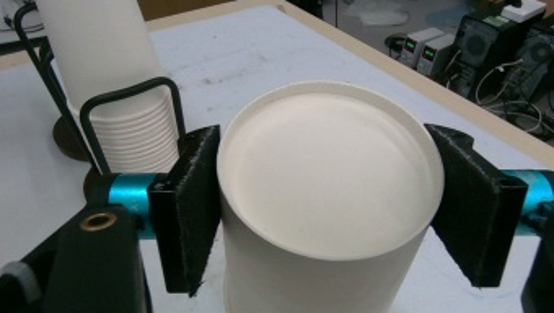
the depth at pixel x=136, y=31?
24.0 centimeters
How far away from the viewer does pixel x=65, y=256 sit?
6.1 centimeters
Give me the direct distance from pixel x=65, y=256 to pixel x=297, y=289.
5.1 centimeters
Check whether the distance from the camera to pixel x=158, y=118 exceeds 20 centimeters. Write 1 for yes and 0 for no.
1
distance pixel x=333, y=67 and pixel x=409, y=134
44.0 centimeters
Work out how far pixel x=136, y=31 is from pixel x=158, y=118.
6.4 centimeters
